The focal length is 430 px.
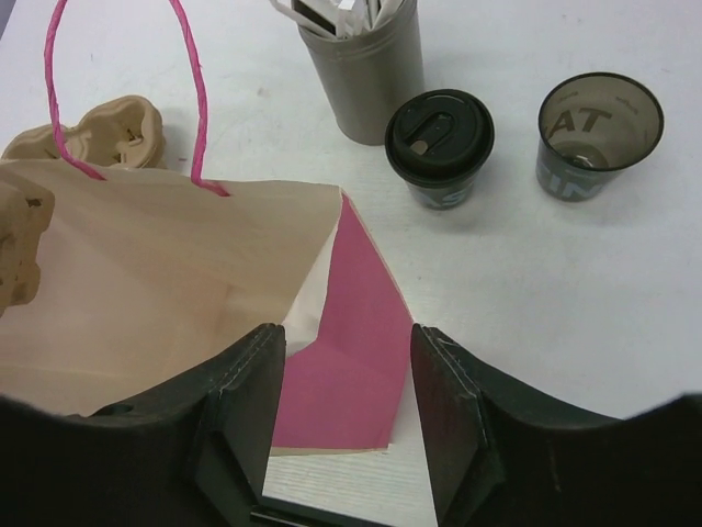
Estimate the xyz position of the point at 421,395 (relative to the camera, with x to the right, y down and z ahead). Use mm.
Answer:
(22, 40, 129)

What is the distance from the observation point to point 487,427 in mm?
71

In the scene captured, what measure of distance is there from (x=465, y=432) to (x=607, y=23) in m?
0.535

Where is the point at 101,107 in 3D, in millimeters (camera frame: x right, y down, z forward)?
(-294, -184, 507)

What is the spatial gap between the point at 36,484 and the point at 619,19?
592mm

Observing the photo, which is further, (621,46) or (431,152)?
(621,46)

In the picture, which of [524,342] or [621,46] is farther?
[621,46]

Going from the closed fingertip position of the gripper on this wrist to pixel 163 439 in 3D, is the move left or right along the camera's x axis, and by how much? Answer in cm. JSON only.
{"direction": "left", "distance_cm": 2.0}

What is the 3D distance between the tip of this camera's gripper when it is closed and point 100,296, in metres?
0.228

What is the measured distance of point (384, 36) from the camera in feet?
1.120

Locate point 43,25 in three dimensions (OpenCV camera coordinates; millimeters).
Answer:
(-480, -371, 672)

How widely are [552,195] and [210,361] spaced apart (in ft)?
1.275

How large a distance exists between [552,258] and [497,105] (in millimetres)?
176

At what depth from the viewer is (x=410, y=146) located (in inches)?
13.90

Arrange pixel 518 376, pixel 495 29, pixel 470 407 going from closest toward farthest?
pixel 470 407, pixel 518 376, pixel 495 29

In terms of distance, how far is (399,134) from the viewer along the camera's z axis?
0.353 meters

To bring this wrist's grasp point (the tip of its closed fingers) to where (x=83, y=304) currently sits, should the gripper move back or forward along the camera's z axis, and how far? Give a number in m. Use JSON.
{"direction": "forward", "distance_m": 0.140}

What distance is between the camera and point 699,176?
392 mm

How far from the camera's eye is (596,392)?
36.1 cm

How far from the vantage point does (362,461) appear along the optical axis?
0.388 metres

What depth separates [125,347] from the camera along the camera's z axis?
32.7 centimetres

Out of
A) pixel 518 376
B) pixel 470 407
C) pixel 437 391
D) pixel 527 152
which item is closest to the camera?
pixel 470 407

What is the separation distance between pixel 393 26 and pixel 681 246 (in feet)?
1.032

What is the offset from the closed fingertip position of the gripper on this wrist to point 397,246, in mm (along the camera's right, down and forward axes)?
(52, -34, 289)

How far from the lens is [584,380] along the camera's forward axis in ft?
1.201

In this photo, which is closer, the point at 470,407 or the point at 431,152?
the point at 470,407

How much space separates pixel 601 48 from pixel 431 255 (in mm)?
286
